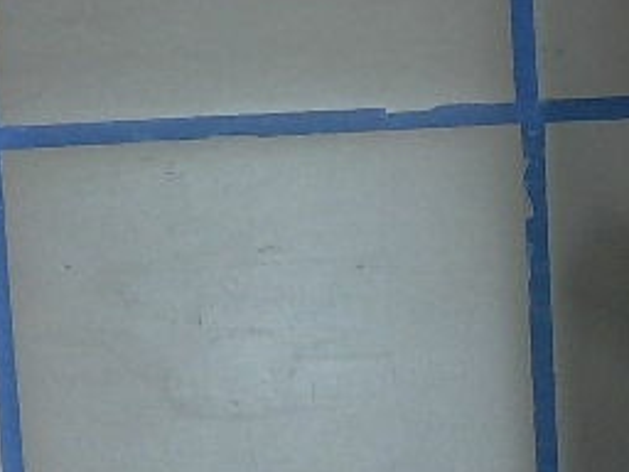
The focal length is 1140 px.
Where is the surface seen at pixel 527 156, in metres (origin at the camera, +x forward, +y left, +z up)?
(0.490, -0.092, 0.035)

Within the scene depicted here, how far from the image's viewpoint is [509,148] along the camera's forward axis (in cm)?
49.1

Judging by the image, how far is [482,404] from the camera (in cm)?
51.2

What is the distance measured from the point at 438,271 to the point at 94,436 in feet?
0.565

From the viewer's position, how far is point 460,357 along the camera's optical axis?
51.0cm

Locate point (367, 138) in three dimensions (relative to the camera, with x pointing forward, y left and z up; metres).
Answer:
(0.499, -0.023, 0.042)

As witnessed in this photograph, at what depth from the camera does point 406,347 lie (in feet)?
1.682

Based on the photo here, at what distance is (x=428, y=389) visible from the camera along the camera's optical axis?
515mm

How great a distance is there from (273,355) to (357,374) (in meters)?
0.038

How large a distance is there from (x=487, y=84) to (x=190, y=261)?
0.153 meters

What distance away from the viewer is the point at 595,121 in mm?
484

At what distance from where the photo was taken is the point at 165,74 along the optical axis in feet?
1.664

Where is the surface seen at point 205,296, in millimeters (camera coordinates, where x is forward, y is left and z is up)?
(522, 48, -26)

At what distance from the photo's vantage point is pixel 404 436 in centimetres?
52.0

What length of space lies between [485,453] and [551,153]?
0.453ft

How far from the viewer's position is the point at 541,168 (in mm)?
490

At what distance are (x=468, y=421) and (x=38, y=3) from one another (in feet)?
0.866

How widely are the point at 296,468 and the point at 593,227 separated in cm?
17.2
